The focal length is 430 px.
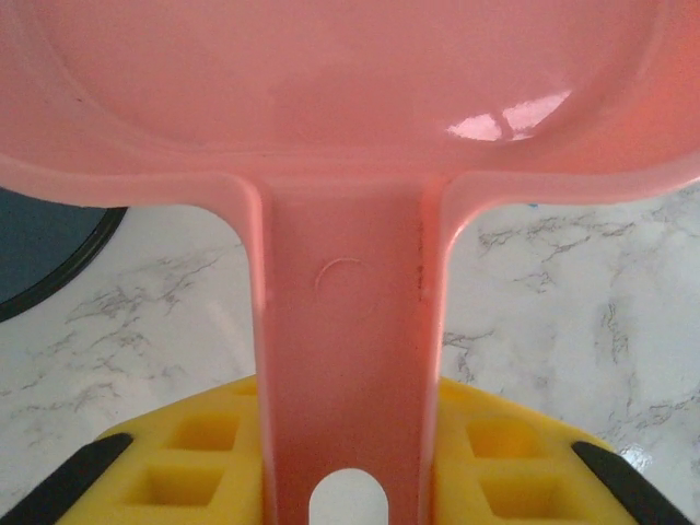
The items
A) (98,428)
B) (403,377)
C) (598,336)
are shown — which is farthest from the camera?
(598,336)

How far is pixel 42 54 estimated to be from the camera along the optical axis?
8.1 cm

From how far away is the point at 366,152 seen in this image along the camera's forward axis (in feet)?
0.284

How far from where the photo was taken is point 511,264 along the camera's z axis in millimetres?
306

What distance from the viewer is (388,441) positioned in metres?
0.068

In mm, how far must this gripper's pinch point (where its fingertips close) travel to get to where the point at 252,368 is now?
187

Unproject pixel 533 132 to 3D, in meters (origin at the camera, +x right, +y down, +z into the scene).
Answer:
(0.038, -0.026, 0.087)

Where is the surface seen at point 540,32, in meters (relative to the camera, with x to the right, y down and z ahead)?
(0.038, -0.045, 0.083)

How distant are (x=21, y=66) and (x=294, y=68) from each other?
1.97 inches

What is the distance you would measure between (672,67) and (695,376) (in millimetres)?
295

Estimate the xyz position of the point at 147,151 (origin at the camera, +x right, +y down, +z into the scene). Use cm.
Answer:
(-4.1, -2.2, 8.6)

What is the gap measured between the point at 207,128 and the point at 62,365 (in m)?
0.242

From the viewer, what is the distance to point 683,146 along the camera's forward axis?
0.204 ft

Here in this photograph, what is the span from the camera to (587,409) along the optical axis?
272mm

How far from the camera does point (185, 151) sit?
3.48 inches

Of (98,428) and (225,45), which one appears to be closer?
(225,45)

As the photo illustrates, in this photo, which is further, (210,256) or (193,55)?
(210,256)

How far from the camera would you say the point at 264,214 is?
5.7cm

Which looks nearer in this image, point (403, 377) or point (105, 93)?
point (403, 377)

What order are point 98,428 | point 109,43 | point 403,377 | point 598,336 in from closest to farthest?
1. point 403,377
2. point 109,43
3. point 98,428
4. point 598,336

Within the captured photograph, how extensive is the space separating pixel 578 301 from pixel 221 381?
0.246 meters

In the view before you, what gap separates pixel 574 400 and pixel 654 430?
53mm

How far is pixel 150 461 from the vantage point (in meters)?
0.061

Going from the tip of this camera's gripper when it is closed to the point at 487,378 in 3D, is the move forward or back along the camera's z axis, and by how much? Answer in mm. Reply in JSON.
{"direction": "forward", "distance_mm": 179}

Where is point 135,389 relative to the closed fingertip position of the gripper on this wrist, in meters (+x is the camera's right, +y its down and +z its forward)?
(-0.130, 0.049, 0.162)

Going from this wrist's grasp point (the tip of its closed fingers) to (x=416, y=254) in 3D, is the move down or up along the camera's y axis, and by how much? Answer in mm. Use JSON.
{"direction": "up", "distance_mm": 31}

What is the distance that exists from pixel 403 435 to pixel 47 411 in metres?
0.269
